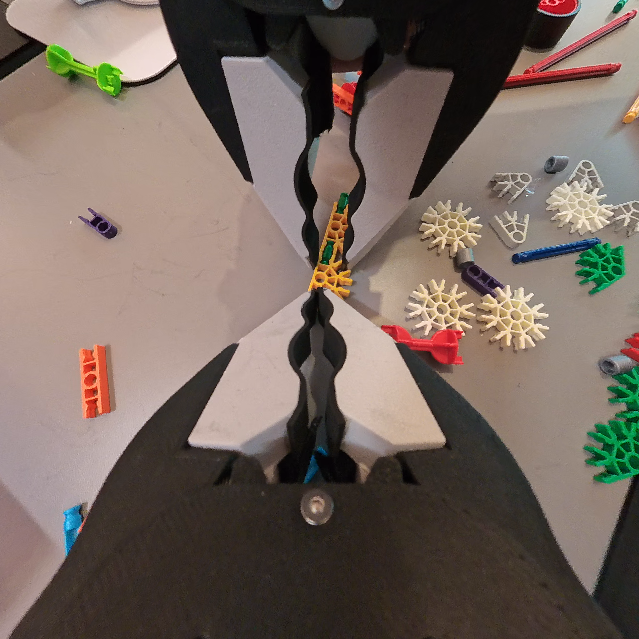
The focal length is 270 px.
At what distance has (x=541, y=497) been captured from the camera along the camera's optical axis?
13.3 centimetres

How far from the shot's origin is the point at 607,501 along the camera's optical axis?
0.432 feet

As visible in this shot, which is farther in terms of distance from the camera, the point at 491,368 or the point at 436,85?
the point at 491,368

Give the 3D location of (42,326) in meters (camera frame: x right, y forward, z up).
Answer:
(-0.162, 0.157, -0.004)

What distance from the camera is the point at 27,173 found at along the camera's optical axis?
0.188 meters

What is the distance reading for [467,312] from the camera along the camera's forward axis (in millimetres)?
154

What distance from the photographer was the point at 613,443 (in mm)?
134

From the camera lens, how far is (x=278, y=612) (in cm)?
3.8

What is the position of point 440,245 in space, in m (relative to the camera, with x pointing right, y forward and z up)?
(0.076, 0.169, 0.047)

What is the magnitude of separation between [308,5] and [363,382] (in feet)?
0.312

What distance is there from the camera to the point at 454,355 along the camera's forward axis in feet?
0.449

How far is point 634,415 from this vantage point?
0.138 meters

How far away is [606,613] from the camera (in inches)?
4.49

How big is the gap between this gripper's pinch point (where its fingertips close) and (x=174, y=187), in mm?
130

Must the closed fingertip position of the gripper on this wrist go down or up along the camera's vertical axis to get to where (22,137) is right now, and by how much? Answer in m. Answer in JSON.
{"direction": "up", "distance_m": 0.118}

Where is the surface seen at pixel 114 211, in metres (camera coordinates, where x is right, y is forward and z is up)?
(-0.137, 0.180, 0.072)

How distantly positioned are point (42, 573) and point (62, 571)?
0.138 metres

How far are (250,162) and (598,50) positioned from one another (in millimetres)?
330

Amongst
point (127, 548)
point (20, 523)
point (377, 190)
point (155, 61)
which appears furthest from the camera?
point (155, 61)

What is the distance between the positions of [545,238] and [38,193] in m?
0.341

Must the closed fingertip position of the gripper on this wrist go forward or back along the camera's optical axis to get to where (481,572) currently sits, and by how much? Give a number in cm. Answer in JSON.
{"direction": "back", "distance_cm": 11.0}

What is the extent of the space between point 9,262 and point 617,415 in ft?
1.196

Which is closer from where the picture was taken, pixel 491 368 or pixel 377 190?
pixel 377 190

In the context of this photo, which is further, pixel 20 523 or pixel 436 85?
pixel 20 523

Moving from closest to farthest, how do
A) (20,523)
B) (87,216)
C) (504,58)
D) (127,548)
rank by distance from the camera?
(127,548) → (504,58) → (20,523) → (87,216)

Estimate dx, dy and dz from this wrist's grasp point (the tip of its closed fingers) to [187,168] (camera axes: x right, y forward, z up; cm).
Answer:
(-9.4, 3.8, 9.1)
